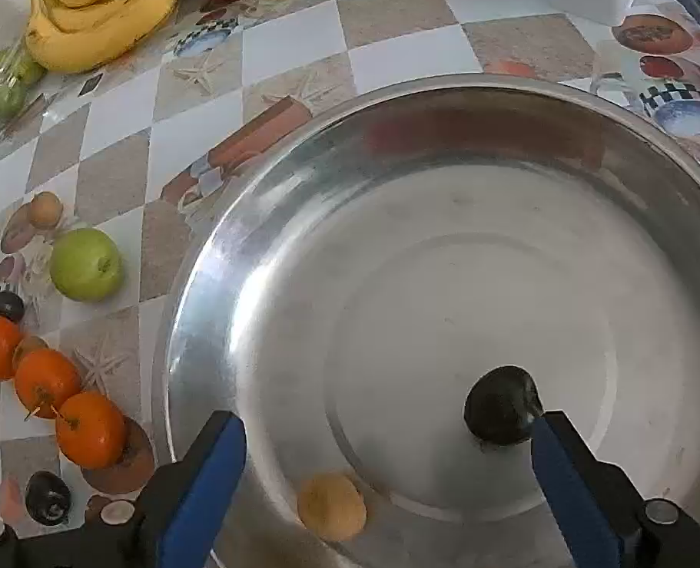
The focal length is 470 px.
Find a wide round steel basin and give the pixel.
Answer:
(469, 382)

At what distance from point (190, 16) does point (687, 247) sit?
37.7 cm

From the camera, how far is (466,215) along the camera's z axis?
19.4 centimetres

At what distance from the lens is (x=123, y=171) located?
27.0cm

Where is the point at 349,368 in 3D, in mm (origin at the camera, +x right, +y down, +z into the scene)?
(0, 34, 186)

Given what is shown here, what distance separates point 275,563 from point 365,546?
3.4 cm

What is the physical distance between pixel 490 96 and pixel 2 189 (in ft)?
1.258

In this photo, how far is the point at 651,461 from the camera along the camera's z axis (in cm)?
13.8

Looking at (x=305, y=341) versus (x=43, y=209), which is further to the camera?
(x=43, y=209)

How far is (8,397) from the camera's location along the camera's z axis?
238 mm

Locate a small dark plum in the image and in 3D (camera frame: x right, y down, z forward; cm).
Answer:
(499, 407), at (4.8, 4.0, 14.4)

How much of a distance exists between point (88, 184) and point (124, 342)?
125mm

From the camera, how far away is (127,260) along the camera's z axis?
242mm

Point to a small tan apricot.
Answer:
[332, 506]

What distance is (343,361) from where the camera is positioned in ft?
0.615

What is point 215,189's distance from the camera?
24.0cm

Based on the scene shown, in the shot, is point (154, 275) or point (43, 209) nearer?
point (154, 275)

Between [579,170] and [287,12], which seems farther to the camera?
[287,12]

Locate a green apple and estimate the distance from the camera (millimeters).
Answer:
(86, 265), 210 millimeters

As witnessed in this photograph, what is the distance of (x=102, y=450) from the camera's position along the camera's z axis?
0.182 meters

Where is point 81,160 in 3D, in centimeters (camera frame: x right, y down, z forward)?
(-19.2, -8.8, 28.9)
